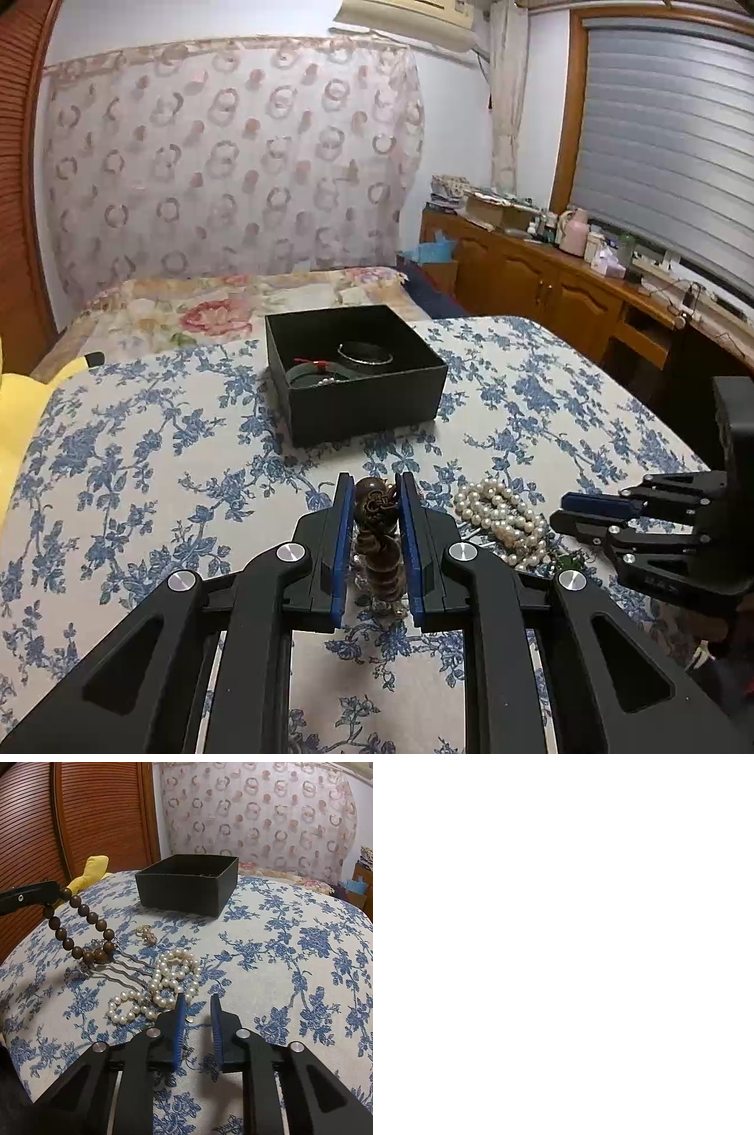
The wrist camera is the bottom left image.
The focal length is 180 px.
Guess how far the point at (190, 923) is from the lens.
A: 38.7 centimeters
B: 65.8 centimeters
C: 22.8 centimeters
C
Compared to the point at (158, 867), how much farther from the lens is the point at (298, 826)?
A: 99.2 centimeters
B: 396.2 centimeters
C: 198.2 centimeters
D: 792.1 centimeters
A
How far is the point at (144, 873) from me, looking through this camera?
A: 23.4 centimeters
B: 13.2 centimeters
A
